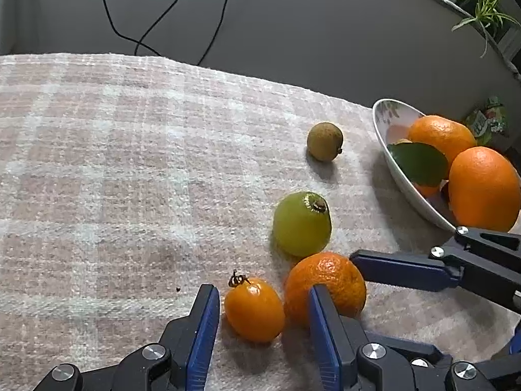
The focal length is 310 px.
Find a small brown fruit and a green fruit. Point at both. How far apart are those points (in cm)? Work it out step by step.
Small brown fruit: at (324, 141), depth: about 21.8 cm
Green fruit: at (301, 224), depth: about 15.5 cm
Offset in the image plane: about 6.3 cm
Depth offset = 21.8 - 15.5 = 6.3 cm
Straight-line distance = sqrt(offset in the image plane^2 + depth offset^2) = sqrt(6.3^2 + 6.3^2) = 8.9 cm
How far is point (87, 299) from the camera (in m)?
0.114
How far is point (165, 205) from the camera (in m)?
0.158
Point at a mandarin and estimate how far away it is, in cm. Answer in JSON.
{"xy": [335, 271], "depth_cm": 13.3}
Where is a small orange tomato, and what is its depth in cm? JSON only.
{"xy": [253, 310], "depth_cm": 12.3}
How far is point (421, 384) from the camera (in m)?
0.068
